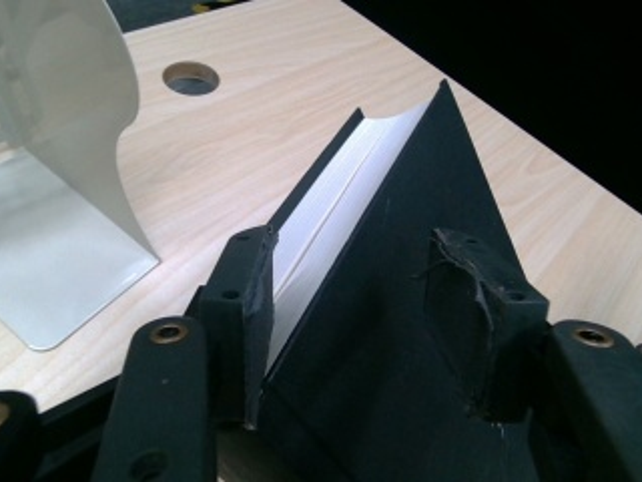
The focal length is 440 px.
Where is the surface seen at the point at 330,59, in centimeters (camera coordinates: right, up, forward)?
(0.9, 18.7, 44.9)

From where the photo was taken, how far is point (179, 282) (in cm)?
27.2

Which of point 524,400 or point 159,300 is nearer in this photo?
point 524,400

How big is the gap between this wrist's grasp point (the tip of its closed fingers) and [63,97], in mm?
190

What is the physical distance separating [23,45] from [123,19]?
56.76 inches

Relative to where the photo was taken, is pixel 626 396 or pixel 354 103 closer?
pixel 626 396

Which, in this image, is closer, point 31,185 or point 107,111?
point 107,111

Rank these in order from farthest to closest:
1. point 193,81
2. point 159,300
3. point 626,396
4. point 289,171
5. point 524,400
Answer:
point 193,81 > point 289,171 > point 159,300 > point 524,400 > point 626,396

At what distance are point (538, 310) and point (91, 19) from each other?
0.178 meters

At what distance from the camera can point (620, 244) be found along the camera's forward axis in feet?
1.276

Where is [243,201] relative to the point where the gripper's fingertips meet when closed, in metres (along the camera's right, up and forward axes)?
(-0.064, 0.036, 0.205)

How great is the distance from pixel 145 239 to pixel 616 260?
37.9 centimetres

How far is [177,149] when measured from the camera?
335 mm

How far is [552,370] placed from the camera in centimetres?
6.8

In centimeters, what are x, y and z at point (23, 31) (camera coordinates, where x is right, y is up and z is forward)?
(-13.9, 9.8, 19.9)

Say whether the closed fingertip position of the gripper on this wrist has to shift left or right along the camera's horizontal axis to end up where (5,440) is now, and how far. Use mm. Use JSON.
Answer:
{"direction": "left", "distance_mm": 45}

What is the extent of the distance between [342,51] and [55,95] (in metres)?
0.316

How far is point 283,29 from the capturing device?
462 mm

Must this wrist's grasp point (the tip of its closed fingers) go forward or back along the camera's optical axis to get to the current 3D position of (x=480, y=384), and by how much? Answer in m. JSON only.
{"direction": "back", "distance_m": 0.034}

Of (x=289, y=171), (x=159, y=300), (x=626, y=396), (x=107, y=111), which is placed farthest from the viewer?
(x=289, y=171)

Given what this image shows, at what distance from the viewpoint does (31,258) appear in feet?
0.844

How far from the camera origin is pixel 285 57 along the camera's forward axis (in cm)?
43.3

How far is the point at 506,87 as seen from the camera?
32.30 inches

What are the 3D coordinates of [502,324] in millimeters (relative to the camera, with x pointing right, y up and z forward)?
(31, -14, 75)

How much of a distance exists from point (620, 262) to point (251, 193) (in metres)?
0.318

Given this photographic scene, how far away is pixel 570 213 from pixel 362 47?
27.2 cm

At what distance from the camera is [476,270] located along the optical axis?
0.285 ft
